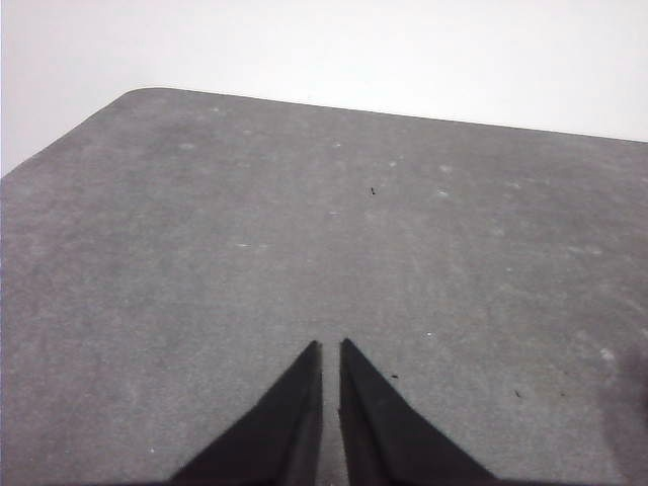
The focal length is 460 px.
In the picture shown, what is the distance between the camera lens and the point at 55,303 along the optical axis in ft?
0.974

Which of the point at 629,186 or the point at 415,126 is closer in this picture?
the point at 629,186

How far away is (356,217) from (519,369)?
20.0 cm

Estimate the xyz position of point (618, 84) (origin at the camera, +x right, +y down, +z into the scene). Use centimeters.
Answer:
(41.8, -23.2, 67.3)

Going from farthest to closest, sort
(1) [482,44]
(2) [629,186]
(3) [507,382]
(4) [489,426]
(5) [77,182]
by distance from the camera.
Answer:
(1) [482,44], (2) [629,186], (5) [77,182], (3) [507,382], (4) [489,426]

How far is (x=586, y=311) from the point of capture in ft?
1.145

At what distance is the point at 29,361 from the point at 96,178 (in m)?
0.231

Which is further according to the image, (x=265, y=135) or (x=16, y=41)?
(x=16, y=41)

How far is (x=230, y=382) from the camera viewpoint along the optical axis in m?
0.259

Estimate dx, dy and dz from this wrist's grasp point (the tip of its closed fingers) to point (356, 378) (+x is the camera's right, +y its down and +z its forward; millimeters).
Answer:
(4, -1, -25)

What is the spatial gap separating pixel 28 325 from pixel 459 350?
0.267 m

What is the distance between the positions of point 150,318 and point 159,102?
0.455m

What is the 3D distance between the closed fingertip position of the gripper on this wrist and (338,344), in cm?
17.2

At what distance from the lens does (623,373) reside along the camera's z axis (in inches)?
11.75

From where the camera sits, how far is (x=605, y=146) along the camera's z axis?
0.693 metres

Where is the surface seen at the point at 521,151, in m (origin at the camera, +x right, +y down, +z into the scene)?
(0.261, -0.127, 0.633)

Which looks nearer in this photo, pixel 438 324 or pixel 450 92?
pixel 438 324

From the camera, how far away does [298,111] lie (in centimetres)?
68.0

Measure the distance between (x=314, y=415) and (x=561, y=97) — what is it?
0.723 m

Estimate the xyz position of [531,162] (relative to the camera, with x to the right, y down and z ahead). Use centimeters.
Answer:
(26.0, -10.6, 60.2)

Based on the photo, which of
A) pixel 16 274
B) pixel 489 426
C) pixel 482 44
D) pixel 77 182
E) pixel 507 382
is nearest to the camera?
pixel 489 426

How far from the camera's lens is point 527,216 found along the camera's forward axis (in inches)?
18.60

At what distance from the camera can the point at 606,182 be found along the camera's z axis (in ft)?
1.871

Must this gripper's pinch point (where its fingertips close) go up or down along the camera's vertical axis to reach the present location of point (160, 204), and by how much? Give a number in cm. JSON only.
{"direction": "up", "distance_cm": 6.5}

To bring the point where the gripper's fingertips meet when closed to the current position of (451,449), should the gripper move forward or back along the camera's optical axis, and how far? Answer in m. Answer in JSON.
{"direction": "back", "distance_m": 0.049}

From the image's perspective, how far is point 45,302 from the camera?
297mm

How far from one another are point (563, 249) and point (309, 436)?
15.47 inches
